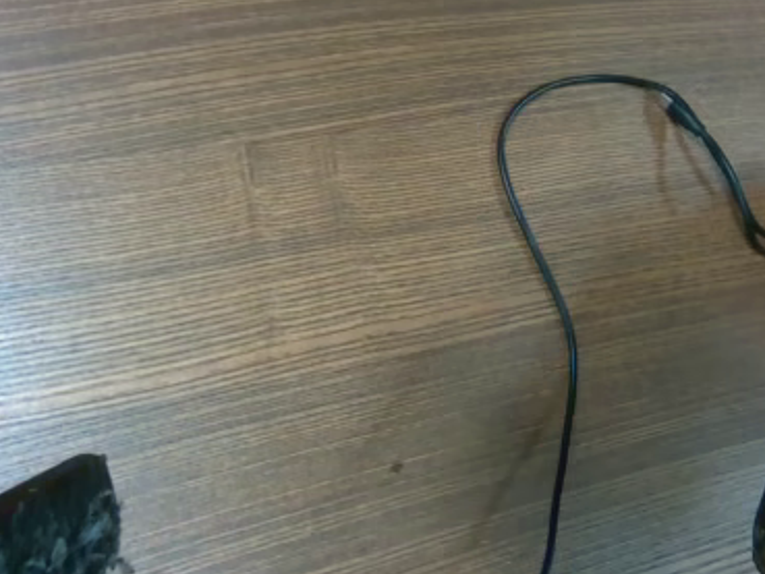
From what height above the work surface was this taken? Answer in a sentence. The lens's height over the work surface is 29.7 centimeters.
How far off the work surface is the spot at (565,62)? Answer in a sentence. Measured up from the work surface, the spot at (565,62) is at 0.0 centimeters.
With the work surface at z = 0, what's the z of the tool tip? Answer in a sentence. The tool tip's height over the work surface is 20.1 centimeters.
